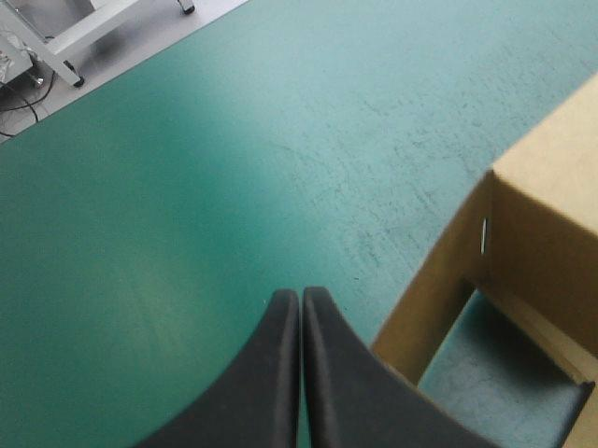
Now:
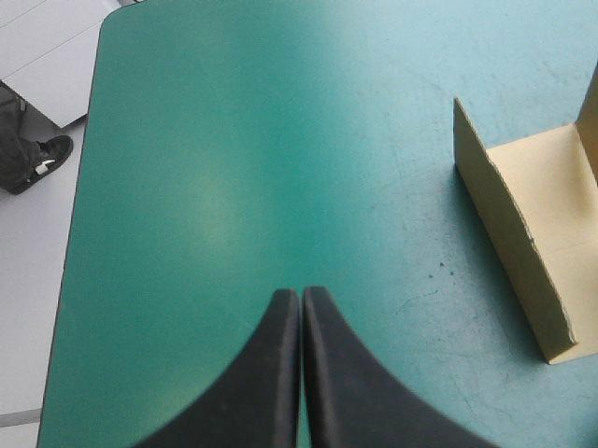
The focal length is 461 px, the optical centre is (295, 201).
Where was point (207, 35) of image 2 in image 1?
[65, 159]
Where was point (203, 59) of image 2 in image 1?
[66, 183]
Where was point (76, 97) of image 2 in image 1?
out of view
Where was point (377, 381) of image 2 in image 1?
on the gripper
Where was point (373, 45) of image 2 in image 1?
[220, 125]
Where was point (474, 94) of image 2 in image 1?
[316, 144]
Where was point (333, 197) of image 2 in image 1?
[222, 276]
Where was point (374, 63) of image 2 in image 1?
[225, 142]
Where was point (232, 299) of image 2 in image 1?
[152, 412]
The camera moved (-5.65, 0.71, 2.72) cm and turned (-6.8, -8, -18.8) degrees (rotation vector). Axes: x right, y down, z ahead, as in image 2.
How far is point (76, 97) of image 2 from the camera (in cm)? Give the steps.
Match in image 1: out of view, so can't triangulate
Depth by eye ≈ 186.5 cm
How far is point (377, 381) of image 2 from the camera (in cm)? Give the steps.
Match in image 1: it moves with the camera, so can't triangulate
Depth by eye ≈ 7.5 cm
